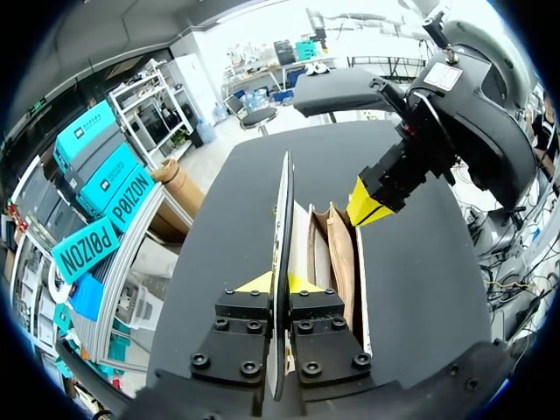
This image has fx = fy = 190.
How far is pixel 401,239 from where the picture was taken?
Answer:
11.5 in
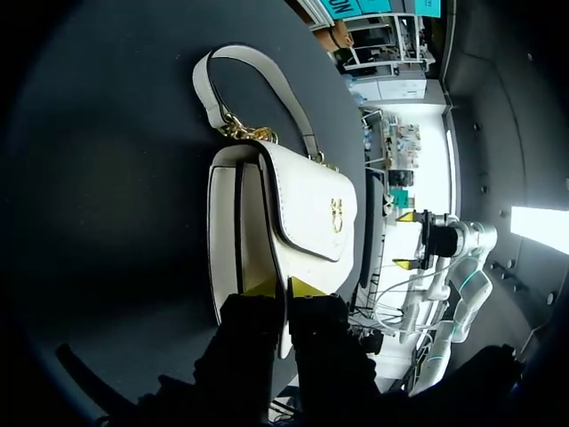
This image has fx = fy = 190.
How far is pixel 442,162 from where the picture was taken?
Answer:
142.4 in
